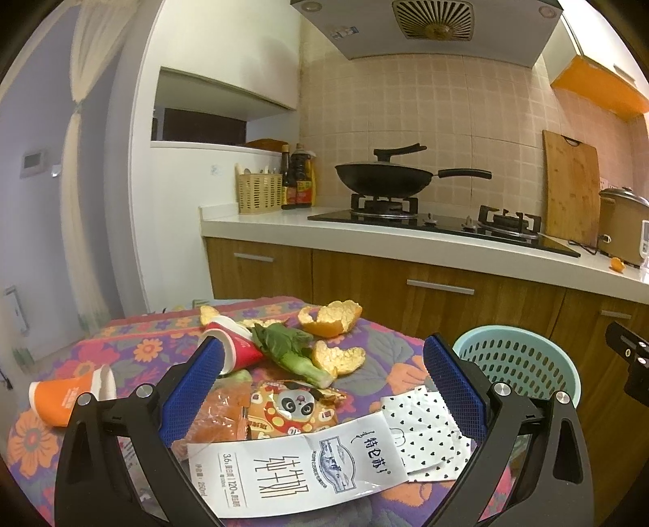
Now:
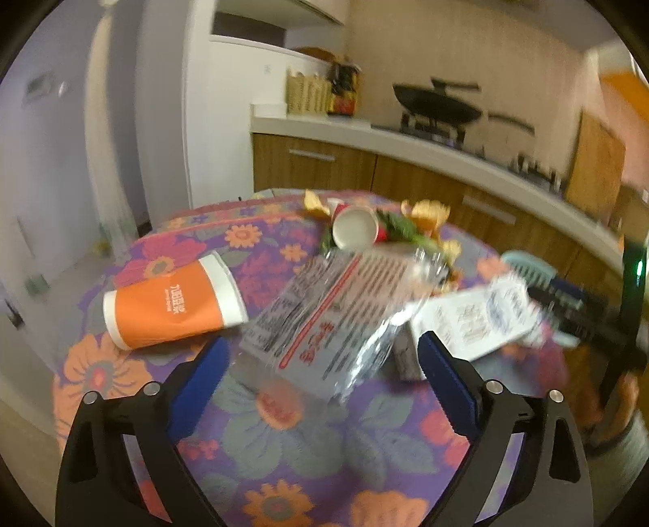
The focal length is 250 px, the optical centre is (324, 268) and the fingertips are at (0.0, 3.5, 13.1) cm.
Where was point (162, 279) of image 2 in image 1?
[72, 380]
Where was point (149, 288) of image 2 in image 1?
[60, 386]
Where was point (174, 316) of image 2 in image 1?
[64, 410]
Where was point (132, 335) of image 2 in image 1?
[44, 416]
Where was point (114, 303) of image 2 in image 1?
[35, 390]
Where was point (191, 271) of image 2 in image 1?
[87, 379]
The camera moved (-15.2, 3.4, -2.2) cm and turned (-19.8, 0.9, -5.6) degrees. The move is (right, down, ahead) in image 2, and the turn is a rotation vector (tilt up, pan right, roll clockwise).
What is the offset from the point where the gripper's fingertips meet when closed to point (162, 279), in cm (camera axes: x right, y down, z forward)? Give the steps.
In image 1: (72, 380)
Lens distortion: too large to triangulate
Estimated depth ≈ 19.0 cm
Right of the camera ≈ -14.6 cm
Down from the camera ≈ 0.9 cm
From the fingertips = (right, down, depth) - fingertips = (-14.6, 0.9, 19.0) - (0.0, 3.5, 13.1) = (-14.6, -2.6, 5.9) cm
Between the fingers? no
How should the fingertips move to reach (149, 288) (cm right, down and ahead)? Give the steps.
In image 1: (60, 386)
Lens distortion: too large to triangulate
Estimated depth ≈ 17.2 cm
Right of the camera ≈ -14.7 cm
Down from the camera ≈ 1.7 cm
From the fingertips = (right, down, depth) - fingertips = (-14.7, 1.7, 17.2) - (0.0, 3.5, 13.1) = (-14.7, -1.8, 4.1) cm
Between the fingers? no
